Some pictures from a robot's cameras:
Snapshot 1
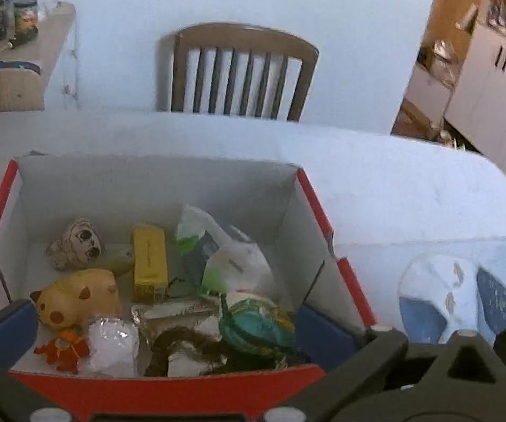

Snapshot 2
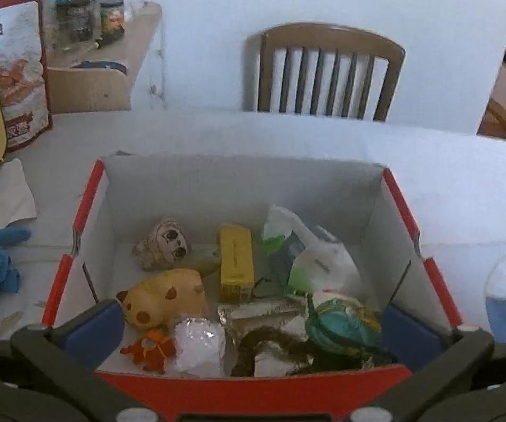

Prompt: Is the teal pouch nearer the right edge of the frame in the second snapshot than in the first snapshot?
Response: yes

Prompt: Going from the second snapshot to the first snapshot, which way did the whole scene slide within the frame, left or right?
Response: left

